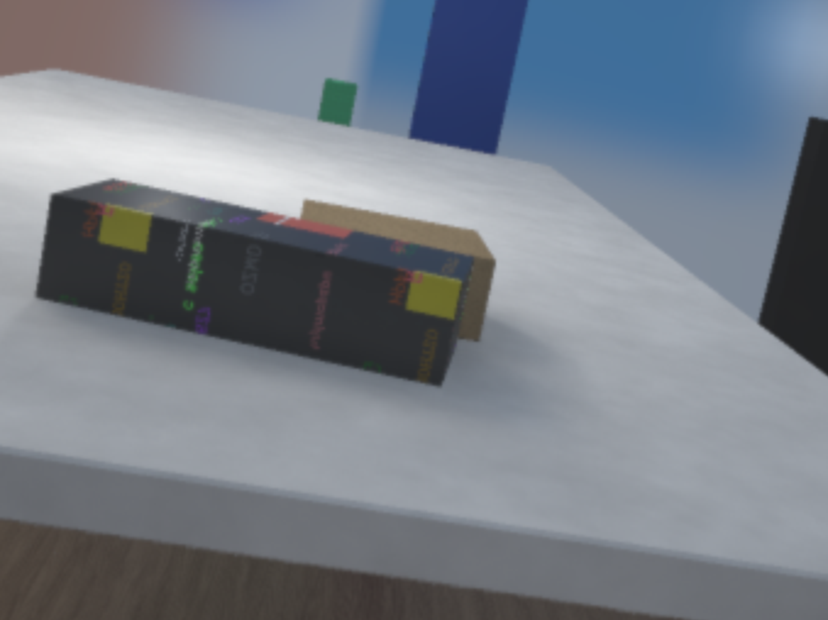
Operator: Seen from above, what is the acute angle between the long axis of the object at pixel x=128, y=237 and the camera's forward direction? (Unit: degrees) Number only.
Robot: 85
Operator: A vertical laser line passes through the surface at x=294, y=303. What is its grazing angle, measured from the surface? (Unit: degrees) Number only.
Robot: 0
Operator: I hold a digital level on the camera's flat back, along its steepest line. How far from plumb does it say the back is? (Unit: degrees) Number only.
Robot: 13
